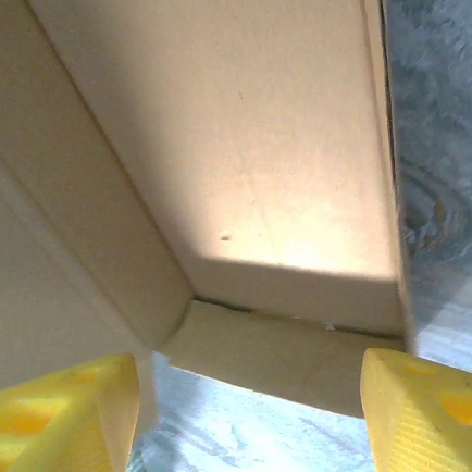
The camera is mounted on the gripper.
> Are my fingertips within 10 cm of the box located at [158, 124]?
No.
